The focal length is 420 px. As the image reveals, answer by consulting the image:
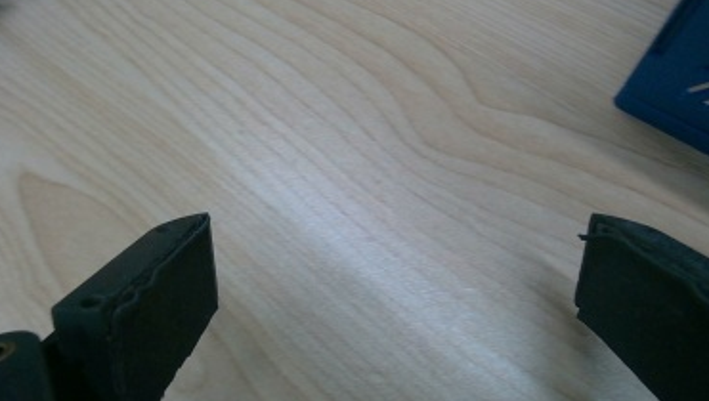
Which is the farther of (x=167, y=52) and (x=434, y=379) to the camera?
(x=167, y=52)

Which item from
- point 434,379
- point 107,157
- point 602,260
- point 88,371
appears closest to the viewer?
point 88,371

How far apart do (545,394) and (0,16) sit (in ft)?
0.847

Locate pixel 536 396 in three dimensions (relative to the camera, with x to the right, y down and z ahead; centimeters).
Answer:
(4.3, 4.7, 9.8)

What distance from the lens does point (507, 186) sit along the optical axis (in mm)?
124

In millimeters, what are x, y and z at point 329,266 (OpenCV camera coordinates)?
(-7, 19, 119)

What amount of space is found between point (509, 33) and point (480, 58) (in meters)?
0.017

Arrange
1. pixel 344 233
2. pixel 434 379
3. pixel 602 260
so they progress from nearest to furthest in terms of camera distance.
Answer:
pixel 602 260
pixel 434 379
pixel 344 233

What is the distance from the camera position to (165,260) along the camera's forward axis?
7.1cm

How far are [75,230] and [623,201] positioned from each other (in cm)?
16.7

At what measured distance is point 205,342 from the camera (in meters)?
0.112

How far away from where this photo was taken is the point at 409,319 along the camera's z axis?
10.9cm

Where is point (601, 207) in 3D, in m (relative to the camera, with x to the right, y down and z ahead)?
(0.071, 0.002, 0.118)

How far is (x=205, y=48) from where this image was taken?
0.168 metres

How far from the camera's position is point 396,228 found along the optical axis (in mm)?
122

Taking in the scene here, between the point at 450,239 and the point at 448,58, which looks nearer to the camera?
the point at 450,239

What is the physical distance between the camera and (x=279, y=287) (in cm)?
11.7

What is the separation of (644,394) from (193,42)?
0.621ft

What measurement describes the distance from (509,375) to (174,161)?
12.0 cm

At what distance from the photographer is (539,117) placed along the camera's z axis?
0.134m

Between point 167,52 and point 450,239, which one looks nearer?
point 450,239

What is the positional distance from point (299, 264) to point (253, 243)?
0.62 inches

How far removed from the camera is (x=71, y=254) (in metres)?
0.127
